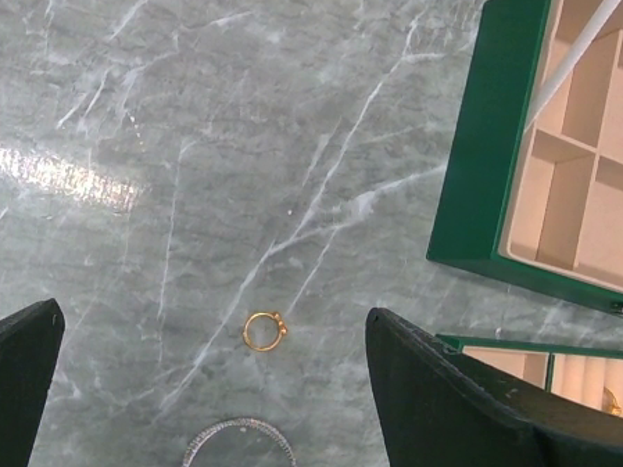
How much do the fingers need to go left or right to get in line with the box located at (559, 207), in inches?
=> 8.3 inches right
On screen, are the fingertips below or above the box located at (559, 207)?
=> below
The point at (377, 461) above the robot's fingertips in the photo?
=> no
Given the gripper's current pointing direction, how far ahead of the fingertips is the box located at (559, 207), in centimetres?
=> ~15.9 centimetres
